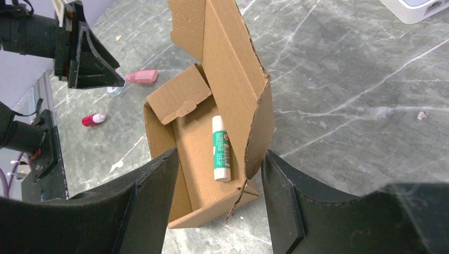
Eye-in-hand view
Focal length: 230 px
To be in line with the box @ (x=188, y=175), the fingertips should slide 1.9 in left.
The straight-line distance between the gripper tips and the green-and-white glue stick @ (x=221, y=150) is 5.0 in.
